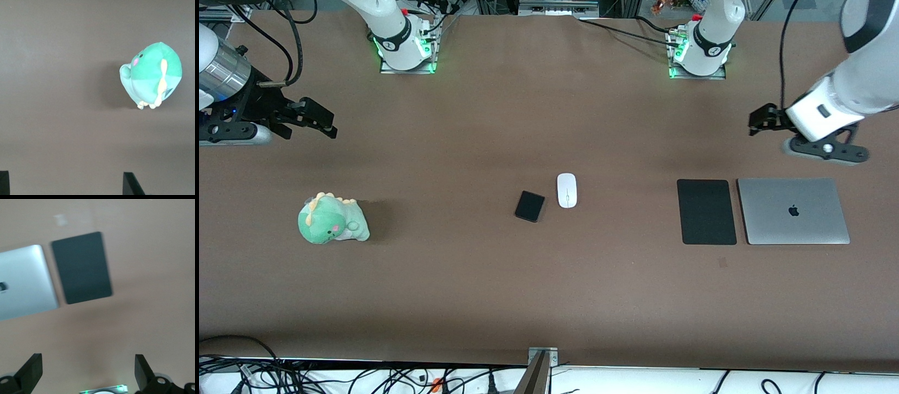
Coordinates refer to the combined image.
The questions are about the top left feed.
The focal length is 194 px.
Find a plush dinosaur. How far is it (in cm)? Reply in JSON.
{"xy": [153, 74], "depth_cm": 38.1}
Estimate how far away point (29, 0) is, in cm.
55.4
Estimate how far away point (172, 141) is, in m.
0.572
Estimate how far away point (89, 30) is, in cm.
55.1
